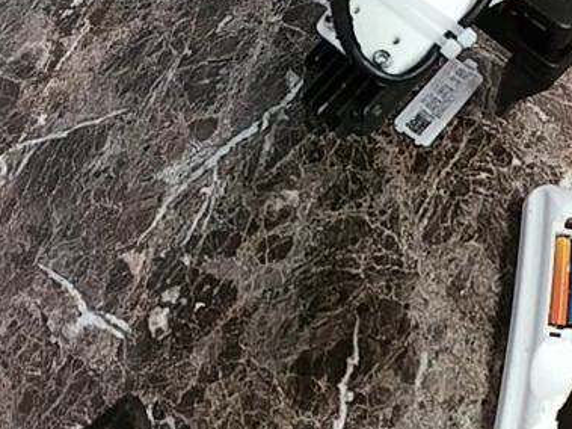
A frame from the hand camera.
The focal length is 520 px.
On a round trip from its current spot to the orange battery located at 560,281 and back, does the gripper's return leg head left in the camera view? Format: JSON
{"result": "yes"}
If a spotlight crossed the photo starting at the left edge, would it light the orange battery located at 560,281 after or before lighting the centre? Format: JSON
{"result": "after"}
